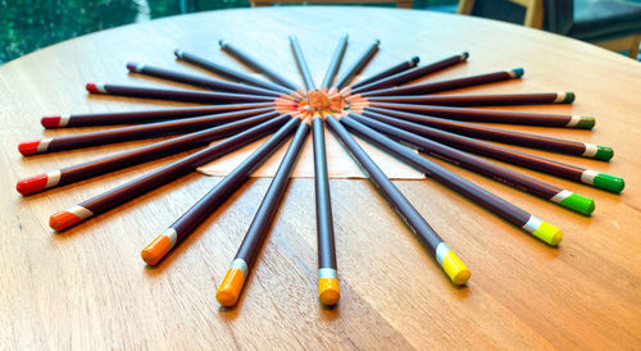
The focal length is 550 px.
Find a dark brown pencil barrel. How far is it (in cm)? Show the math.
Position in the image: (149, 131)
Opposite edges: (46, 149), (277, 113)
Apparent span = √((277 - 46)² + (149 - 113)²) = 234 px
Actual span ≈ 14.3 cm
Distance from the camera = focal length · actual span / apparent span = 550 · 14.3 / 234 = 33.6 cm
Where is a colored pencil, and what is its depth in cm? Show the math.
Position in the image: (139, 154)
Opposite edges: (16, 187), (285, 115)
Apparent span = √((285 - 16)² + (187 - 115)²) = 278 px
Actual span ≈ 15.9 cm
Distance from the camera = focal length · actual span / apparent span = 550 · 15.9 / 278 = 31.5 cm
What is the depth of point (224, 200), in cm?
29.9
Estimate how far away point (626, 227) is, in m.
0.28
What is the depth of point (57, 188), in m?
0.30
